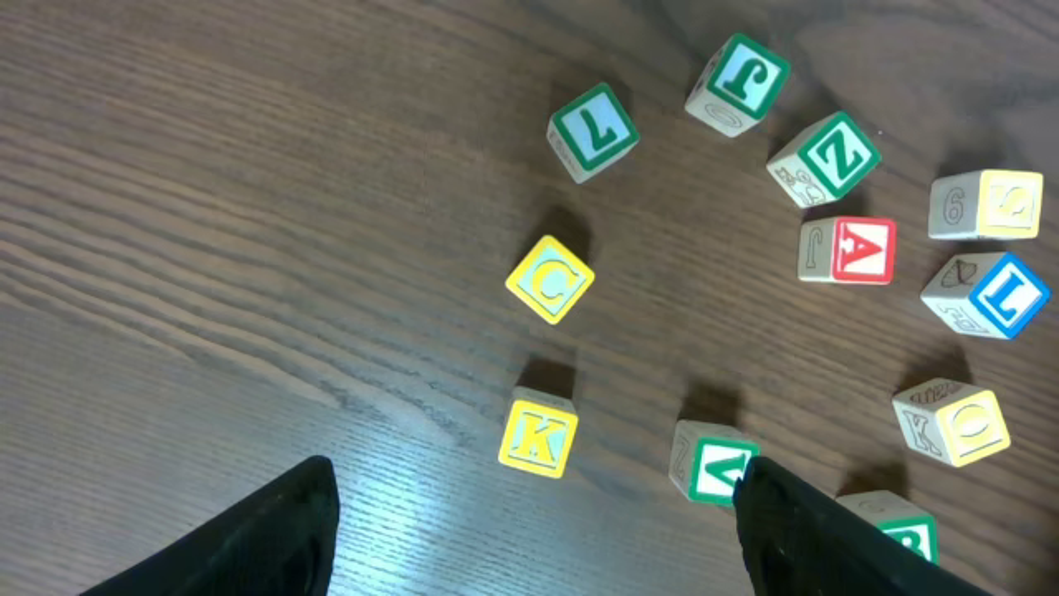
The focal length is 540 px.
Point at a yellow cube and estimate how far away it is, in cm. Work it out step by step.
Position in the image: (550, 280)
Edge pixels: (529, 305), (571, 254)
Size in pixels = √((571 - 529)² + (305 - 254)²) = 66 px
Physical size ≈ 2.9 cm
Depth = focal length · physical size / size in pixels = 540 · 2.9 / 66 = 23.7 cm
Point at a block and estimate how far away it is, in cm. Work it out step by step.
Position in the image: (987, 295)
Edge pixels: (954, 330), (1018, 259)
Size in pixels = √((1018 - 954)² + (330 - 259)²) = 96 px
Physical size ≈ 4.3 cm
Depth = focal length · physical size / size in pixels = 540 · 4.3 / 96 = 24.2 cm
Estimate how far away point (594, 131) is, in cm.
23.8
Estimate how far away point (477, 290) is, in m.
0.268
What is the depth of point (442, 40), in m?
0.264
